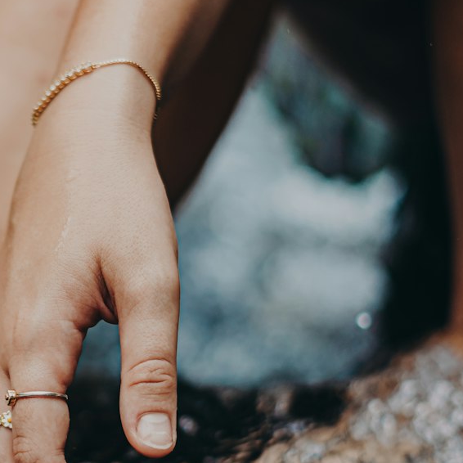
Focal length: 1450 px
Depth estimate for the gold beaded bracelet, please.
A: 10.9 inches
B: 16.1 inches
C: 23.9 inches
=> C
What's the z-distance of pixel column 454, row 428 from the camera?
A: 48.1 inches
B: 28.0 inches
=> B
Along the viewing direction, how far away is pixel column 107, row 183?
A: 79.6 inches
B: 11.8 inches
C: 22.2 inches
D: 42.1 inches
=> C
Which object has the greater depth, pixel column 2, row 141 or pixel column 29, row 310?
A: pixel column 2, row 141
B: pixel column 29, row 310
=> A
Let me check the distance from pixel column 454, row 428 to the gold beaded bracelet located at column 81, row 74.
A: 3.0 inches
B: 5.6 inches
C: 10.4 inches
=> C
